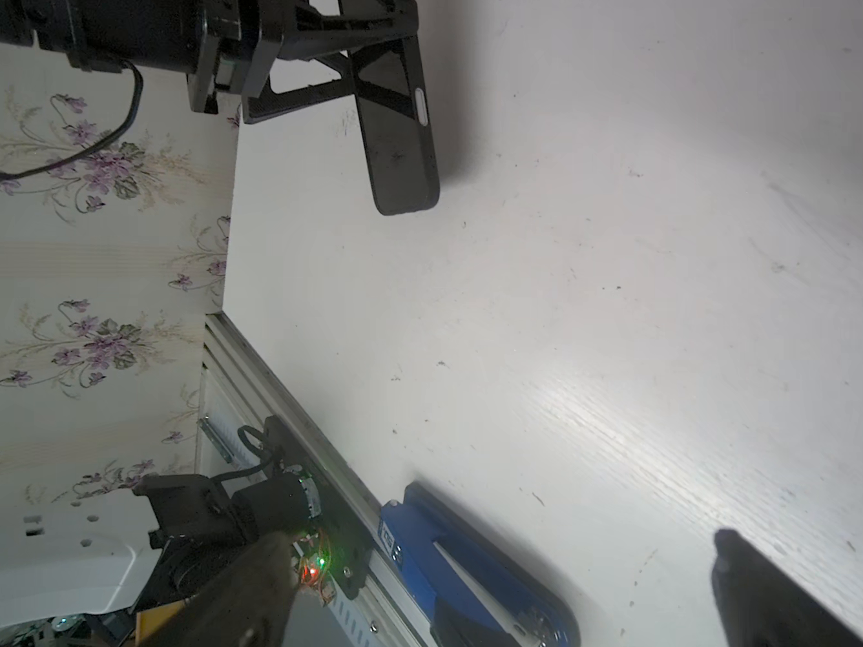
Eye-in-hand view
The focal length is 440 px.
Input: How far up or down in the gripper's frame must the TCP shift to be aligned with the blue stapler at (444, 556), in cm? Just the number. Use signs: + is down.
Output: 19.4
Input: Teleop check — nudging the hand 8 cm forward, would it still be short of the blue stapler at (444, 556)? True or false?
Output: true
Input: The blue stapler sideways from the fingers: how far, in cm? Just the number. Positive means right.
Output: -3.6
